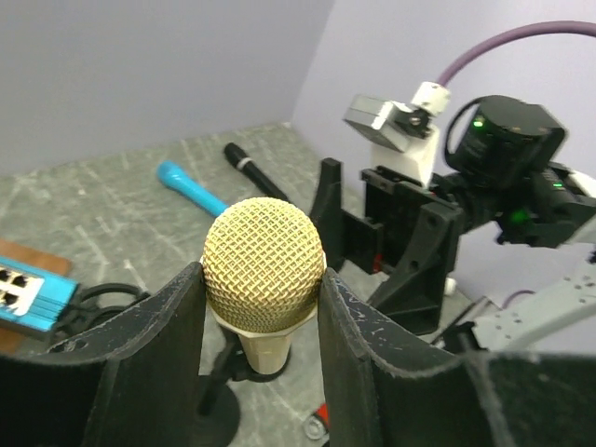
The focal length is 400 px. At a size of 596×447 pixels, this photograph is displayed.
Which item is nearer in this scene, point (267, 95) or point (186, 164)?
point (186, 164)

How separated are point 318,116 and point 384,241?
2.733 ft

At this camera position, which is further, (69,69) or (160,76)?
(160,76)

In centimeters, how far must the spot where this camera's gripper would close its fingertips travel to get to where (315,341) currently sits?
59.2

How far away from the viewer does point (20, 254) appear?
0.615 m

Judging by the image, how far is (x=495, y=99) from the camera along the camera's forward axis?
324mm

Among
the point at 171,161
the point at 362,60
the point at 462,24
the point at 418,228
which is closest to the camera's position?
the point at 418,228

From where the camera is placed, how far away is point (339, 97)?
3.453 ft

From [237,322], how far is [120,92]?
77.3 cm

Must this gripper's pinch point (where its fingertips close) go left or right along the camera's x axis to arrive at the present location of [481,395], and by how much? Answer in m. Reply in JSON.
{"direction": "right", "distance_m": 0.029}

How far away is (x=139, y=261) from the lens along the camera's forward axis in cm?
69.7

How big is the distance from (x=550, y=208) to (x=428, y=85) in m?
0.165

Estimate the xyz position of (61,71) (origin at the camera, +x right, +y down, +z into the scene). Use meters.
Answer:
(-0.405, -0.261, 0.669)

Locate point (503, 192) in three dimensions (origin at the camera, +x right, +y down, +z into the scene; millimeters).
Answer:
(180, -27, 359)

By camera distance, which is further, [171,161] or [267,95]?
[267,95]

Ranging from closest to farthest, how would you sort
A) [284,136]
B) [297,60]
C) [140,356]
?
[140,356] < [297,60] < [284,136]

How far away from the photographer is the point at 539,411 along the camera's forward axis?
0.032 metres

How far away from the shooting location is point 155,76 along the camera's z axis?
80.1cm

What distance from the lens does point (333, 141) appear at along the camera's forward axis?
3.642ft

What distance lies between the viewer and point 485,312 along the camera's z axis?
910 mm

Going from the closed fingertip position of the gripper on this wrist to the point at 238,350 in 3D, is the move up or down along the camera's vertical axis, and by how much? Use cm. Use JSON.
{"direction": "down", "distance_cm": 11.1}

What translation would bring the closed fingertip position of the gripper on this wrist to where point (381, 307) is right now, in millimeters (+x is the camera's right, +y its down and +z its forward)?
(70, 40, 132)

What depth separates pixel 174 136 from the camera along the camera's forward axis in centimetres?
94.2

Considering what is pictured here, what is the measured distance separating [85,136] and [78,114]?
0.053m

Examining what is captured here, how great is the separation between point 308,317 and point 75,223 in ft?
2.286

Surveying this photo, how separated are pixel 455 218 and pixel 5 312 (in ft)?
1.101

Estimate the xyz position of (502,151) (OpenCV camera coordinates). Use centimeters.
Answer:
(15.6, -5.5, 31.1)
